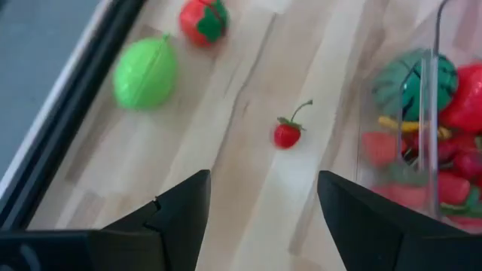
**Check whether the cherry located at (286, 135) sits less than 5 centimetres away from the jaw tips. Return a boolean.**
False

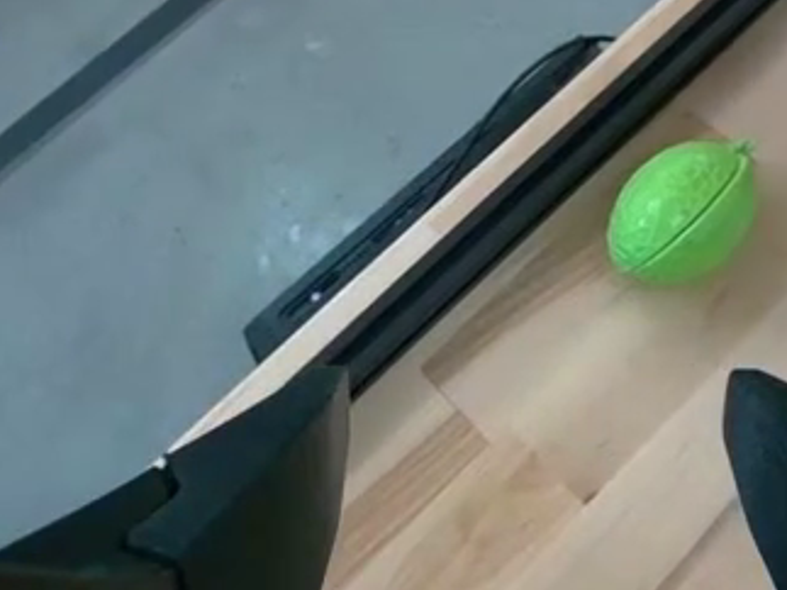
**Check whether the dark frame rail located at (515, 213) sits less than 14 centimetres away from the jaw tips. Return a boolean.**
False

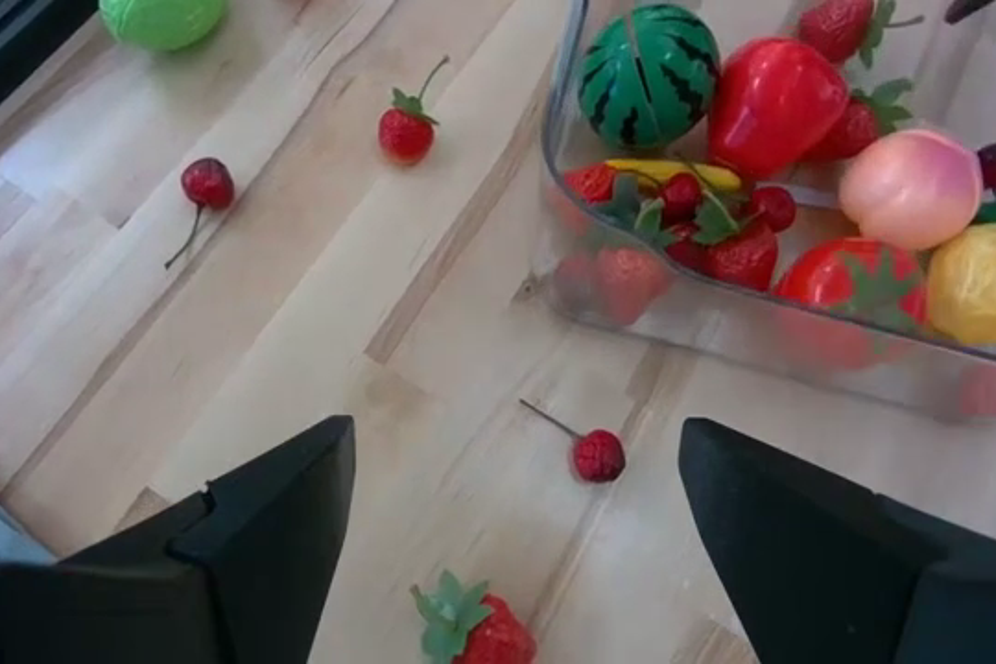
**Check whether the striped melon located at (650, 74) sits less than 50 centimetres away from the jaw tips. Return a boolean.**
True

